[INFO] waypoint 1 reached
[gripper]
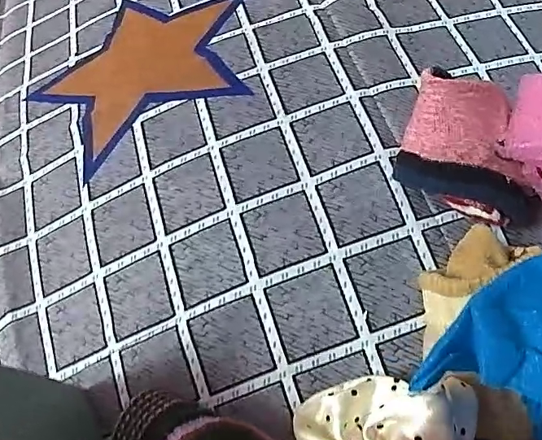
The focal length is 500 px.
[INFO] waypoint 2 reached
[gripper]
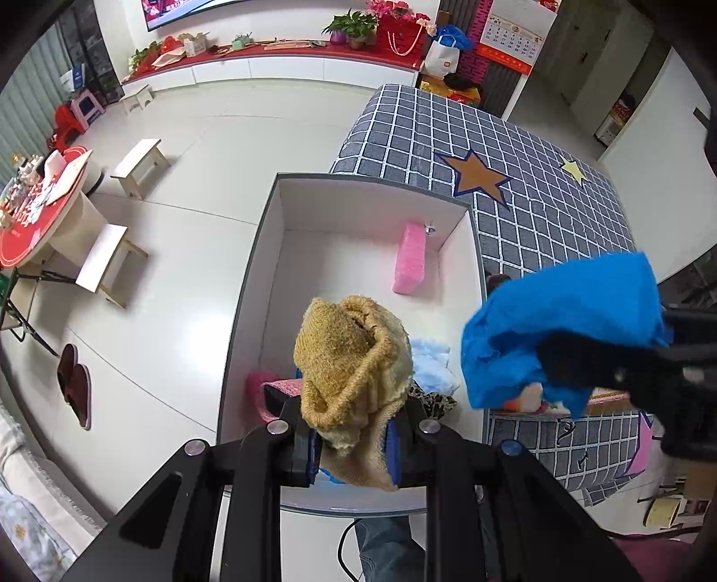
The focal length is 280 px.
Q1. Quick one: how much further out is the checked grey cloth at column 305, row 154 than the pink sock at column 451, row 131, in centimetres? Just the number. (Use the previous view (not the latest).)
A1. 6.5

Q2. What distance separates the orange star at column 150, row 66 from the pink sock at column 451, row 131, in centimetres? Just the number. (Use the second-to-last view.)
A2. 20.2

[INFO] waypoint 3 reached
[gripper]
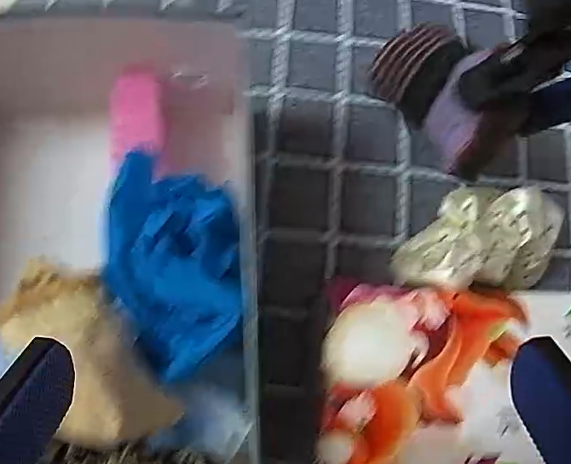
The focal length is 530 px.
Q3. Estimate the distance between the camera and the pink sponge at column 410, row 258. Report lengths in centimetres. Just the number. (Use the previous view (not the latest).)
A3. 29.0

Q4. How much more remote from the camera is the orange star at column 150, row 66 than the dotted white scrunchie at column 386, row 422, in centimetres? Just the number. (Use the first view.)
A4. 16.6

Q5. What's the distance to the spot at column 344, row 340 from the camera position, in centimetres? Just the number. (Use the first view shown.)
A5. 22.0

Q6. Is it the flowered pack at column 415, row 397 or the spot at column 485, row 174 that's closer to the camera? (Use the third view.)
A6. flowered pack at column 415, row 397

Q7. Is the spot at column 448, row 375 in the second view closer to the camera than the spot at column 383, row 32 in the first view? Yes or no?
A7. Yes

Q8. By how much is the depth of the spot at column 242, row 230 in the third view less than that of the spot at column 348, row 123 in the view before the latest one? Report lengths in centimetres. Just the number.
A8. 104.0

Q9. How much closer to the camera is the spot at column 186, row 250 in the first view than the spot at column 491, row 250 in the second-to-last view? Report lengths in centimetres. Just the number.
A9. 11.1

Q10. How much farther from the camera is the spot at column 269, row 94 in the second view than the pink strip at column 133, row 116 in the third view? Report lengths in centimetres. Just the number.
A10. 112.2

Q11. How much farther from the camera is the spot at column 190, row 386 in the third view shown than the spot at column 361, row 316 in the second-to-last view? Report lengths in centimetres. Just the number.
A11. 13.4

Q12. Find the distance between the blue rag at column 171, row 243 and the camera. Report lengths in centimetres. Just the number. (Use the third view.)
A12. 21.3

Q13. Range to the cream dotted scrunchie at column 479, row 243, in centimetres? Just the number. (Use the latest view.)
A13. 23.7

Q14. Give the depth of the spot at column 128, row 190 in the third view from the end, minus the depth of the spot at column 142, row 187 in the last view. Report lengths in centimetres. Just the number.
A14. 6.4

